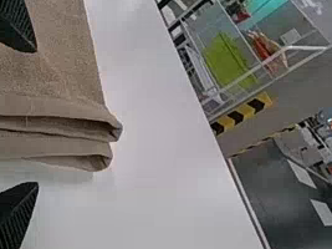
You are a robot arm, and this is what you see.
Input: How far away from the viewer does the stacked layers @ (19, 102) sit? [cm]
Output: I'd estimate 19.3 cm.
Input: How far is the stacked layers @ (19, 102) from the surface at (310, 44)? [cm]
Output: Around 227.9 cm.
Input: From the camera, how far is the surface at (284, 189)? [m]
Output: Depth: 4.553 m.
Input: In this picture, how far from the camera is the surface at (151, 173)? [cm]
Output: Close to 34.4 cm.
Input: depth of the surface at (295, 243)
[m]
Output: About 3.489 m.
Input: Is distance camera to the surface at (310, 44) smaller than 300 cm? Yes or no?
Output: yes
